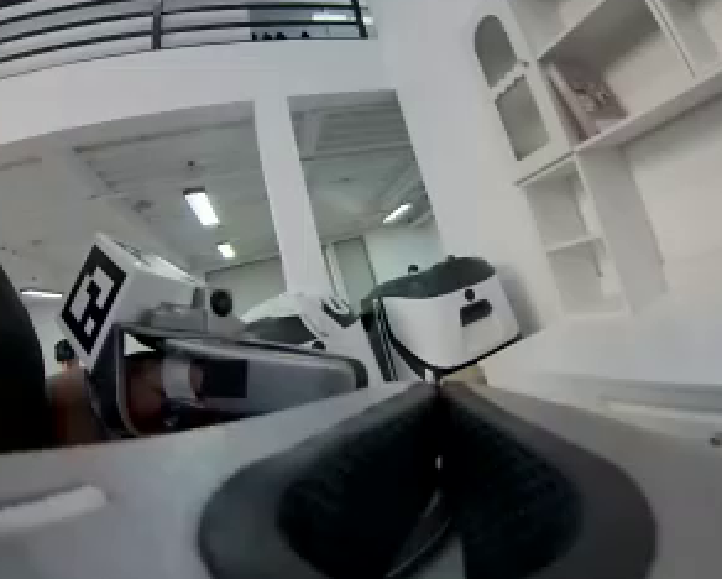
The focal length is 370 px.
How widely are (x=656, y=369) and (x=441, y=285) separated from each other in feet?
3.255

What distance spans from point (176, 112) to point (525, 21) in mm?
1984

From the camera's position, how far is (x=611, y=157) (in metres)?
0.960

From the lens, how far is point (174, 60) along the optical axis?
1.968 metres

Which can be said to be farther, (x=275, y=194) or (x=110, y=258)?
(x=275, y=194)

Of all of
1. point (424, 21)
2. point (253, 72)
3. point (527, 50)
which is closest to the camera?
point (527, 50)

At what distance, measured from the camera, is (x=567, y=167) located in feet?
3.229

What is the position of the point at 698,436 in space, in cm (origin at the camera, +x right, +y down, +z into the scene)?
(52.6, 27.8, 46.2)

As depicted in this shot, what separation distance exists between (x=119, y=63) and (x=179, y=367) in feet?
8.446

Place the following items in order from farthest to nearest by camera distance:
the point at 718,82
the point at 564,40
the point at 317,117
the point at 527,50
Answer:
the point at 317,117, the point at 527,50, the point at 564,40, the point at 718,82

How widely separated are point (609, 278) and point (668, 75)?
0.745 metres

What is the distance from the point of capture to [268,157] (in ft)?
6.924

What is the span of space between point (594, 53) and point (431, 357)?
1.285 m

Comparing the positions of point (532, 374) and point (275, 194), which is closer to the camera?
point (532, 374)

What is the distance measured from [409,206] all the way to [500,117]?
406.3 cm

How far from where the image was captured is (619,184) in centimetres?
95.5

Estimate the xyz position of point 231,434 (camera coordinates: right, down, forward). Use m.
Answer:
(-0.030, 0.033, 0.086)

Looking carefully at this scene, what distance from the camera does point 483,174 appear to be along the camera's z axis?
5.574 feet

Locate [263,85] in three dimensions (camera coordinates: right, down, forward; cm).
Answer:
(-65.9, -123.5, 211.9)

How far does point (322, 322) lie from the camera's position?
134.2 cm

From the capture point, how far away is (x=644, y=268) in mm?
944

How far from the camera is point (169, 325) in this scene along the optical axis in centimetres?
21.1

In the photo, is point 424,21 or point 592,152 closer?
point 592,152
